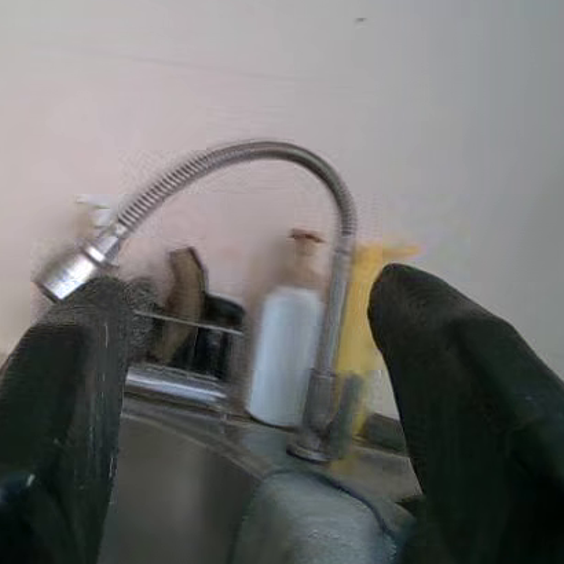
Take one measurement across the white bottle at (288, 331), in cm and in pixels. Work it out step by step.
Actual span ≈ 18.9 cm
Opposite edges: (270, 424), (309, 233)
Span in pixels = √((309 − 270)² + (424 − 233)²) = 195 px
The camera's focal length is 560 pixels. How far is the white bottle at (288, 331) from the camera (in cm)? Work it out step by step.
Depth = focal length × actual span ÷ span in pixels = 560 × 18.9 ÷ 195 = 54.3 cm
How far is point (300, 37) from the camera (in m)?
0.595
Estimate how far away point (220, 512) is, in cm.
43.8
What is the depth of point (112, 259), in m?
0.372
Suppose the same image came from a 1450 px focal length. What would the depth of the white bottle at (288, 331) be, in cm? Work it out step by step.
Depth = focal length × actual span ÷ span in pixels = 1450 × 18.9 ÷ 195 = 140.5 cm
